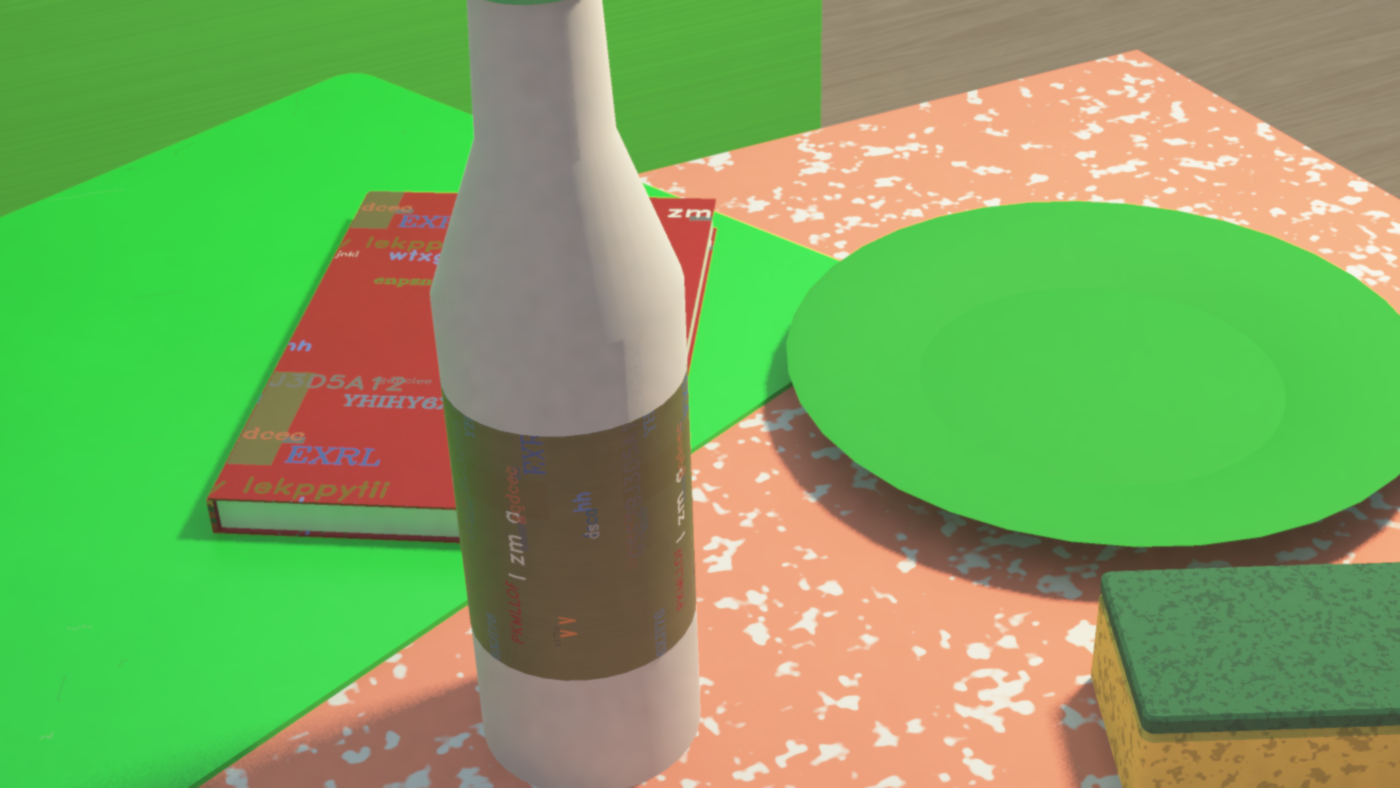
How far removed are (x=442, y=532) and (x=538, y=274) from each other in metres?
0.188

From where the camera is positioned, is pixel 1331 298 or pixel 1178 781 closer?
pixel 1178 781

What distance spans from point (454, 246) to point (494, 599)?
0.095 meters

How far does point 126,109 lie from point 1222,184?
576 millimetres

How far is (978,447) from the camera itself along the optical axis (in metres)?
0.618

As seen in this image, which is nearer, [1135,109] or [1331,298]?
[1331,298]

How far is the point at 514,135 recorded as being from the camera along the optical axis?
414mm

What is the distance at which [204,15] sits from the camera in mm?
1014

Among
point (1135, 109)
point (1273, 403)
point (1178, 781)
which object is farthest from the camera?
point (1135, 109)

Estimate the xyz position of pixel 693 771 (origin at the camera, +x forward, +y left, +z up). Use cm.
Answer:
(51.0, 0.2, -10.1)

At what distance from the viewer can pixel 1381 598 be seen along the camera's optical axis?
19.79 inches

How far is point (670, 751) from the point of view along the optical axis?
509 millimetres

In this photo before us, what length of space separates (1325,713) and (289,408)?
1.113 ft

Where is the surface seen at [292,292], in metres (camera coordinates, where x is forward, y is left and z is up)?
(0.722, 0.154, 0.038)

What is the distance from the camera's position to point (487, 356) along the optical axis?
432 millimetres

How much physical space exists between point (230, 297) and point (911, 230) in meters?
0.257

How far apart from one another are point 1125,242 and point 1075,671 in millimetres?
226

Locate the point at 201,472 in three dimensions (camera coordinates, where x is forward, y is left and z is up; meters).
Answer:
(0.626, 0.163, -0.026)

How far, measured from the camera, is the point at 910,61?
250.4cm

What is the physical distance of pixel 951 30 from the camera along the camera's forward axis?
101.76 inches

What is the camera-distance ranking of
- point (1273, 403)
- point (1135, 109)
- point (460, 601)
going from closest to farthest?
point (460, 601)
point (1273, 403)
point (1135, 109)

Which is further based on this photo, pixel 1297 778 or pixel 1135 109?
pixel 1135 109

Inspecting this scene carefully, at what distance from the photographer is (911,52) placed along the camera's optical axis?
252.8 cm
